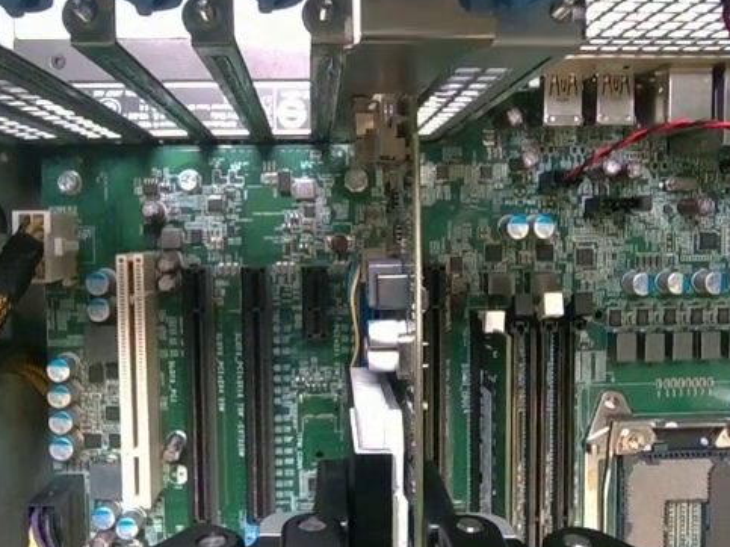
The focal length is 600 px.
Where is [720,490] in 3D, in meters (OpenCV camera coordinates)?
(0.131, 0.080, 0.228)

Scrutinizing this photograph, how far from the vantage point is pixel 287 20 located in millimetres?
100

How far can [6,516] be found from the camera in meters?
0.19

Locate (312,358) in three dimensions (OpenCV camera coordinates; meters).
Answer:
(-0.019, 0.031, 0.214)

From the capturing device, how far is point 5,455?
0.615 ft

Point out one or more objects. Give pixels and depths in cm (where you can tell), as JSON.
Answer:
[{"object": "motherboard", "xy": [287, 233], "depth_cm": 21.0}, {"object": "gpu", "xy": [416, 265]}]

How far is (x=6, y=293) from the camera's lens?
14.2cm

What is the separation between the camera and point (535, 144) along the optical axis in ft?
0.71

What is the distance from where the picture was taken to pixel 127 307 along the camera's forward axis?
0.633 ft

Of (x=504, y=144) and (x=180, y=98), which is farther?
(x=504, y=144)

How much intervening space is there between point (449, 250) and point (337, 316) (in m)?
0.05

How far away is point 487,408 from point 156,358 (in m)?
0.12

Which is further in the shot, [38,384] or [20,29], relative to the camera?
[38,384]

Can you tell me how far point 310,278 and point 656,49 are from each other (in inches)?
5.05

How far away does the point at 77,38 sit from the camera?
9.7 cm

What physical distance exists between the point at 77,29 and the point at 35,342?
0.466ft

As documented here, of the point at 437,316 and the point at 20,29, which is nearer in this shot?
the point at 20,29

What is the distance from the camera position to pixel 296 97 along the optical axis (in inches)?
8.13
